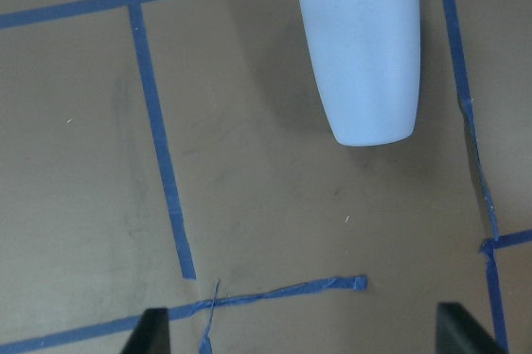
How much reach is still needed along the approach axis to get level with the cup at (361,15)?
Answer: 5.0 in
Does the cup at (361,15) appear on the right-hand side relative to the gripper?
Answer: yes
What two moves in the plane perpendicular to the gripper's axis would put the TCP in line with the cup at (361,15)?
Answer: right 1.8 in / up 5.3 in
